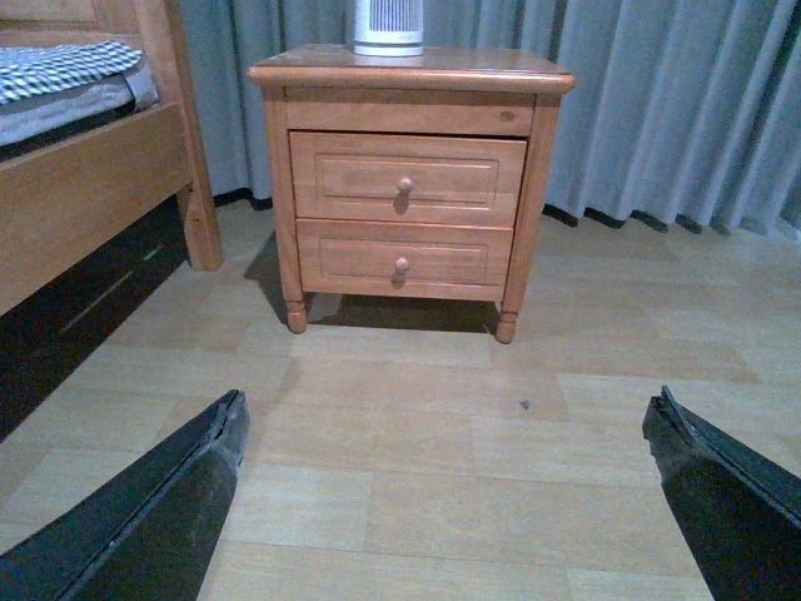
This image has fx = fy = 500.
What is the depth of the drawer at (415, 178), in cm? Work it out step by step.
True size ≈ 36.4 cm
Opposite edges: (292, 173), (520, 184)
Size in pixels = √((520 − 292)² + (184 − 173)²) = 228 px
Depth = focal length × true size ÷ size in pixels = 500 × 36.4 ÷ 228 = 79.8 cm
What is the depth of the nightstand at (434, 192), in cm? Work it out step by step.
True size ≈ 43.5 cm
Opposite edges: (272, 185), (543, 198)
Size in pixels = √((543 − 272)² + (198 − 185)²) = 271 px
Depth = focal length × true size ÷ size in pixels = 500 × 43.5 ÷ 271 = 80.3 cm
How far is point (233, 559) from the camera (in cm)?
58.7
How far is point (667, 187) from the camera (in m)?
1.340
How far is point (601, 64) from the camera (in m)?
1.165
